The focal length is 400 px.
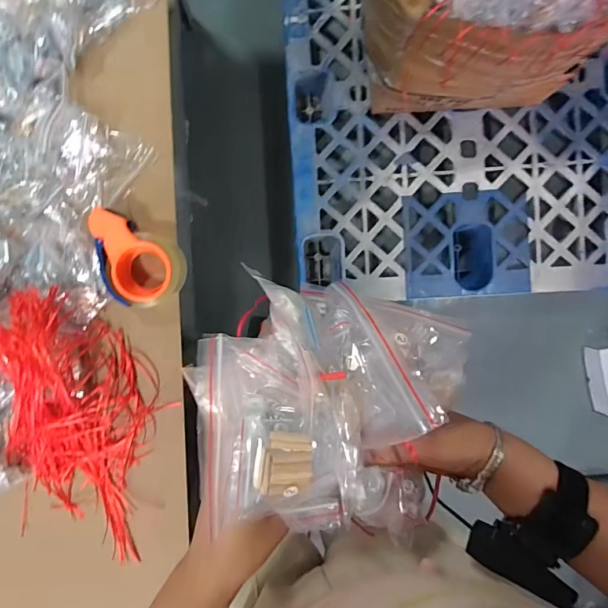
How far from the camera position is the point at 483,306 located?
4.399 ft

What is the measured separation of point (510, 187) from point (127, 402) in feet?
3.713

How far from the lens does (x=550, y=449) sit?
1.402 meters

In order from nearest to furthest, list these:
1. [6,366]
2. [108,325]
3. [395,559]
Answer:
[395,559], [6,366], [108,325]

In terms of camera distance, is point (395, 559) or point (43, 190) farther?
point (43, 190)

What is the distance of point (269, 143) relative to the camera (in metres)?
1.246

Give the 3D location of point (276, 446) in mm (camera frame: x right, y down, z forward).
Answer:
(-20, 94, 275)

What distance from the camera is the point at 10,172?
0.505 m

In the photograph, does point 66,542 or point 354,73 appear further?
point 354,73

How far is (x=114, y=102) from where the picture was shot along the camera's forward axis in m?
0.557

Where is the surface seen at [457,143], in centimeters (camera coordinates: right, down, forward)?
(42.3, -45.6, 116.5)

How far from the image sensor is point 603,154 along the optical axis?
1182mm

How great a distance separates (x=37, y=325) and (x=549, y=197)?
126.7 cm

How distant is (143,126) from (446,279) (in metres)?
0.929

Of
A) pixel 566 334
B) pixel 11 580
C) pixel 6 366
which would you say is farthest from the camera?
pixel 566 334

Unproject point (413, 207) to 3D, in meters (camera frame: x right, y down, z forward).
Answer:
(0.300, -0.279, 1.169)

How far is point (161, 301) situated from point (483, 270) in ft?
3.176

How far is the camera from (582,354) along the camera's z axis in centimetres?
136.0

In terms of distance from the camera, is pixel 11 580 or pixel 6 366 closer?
pixel 6 366

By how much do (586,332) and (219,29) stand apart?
1485 millimetres

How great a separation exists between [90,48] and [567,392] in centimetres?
154.1

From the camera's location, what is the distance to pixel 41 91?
517 mm

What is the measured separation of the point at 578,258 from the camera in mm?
1190
